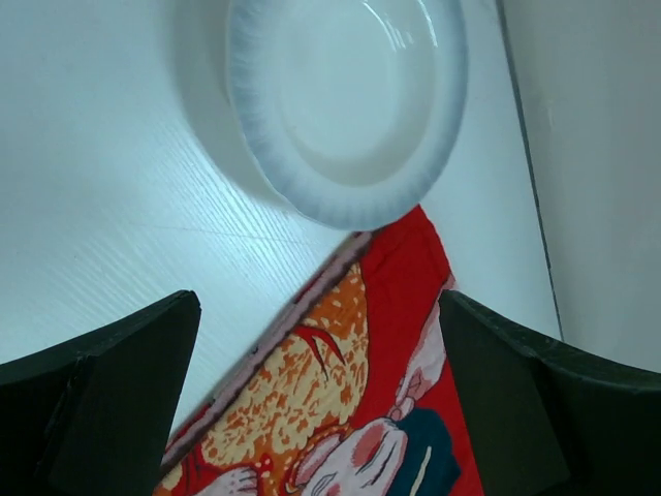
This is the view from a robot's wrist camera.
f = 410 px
What's the distance from my viewpoint to point (70, 397)?
Answer: 3.1 in
Tell me how far into the scene point (258, 313) sits, measured from the camera.
Answer: 12.1 in
If you stretched a string from point (634, 143) straight to point (242, 247), how long would it be?
Answer: 16.1 in
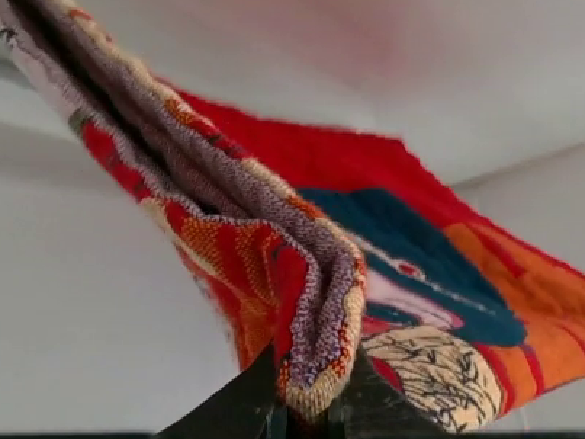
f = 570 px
What's the distance from my viewpoint to point (264, 13)?
Answer: 19.3 in
Tell me how far into the scene point (195, 73) sits, measured from the camera.
Answer: 22.3 in
If you stretched a string from point (264, 13) straight to point (150, 380), how long would it be?
Answer: 13.4 in
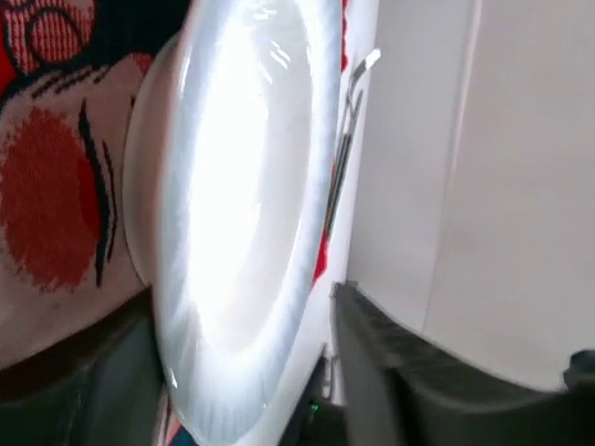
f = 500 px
What's the distance from my viewpoint to point (503, 390)?
Answer: 2.8 in
Tell me how far into the scene point (145, 162) sits, measured from the camera.
Answer: 6.1 in
If you stretched a string from point (145, 162) straight to point (1, 215), how long would it be?
Answer: 1.9 in
